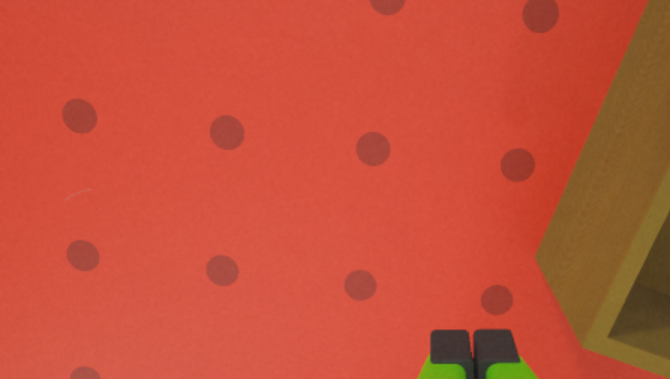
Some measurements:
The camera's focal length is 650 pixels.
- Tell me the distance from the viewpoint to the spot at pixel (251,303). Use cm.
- Somewhere near 28.4 cm.
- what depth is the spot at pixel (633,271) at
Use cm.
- Looks like 17.4 cm.
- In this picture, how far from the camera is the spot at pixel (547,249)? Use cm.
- It's roughly 24.8 cm from the lens.
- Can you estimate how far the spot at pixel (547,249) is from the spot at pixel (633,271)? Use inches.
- Somewhere around 2.9 in.
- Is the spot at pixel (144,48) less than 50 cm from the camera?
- yep
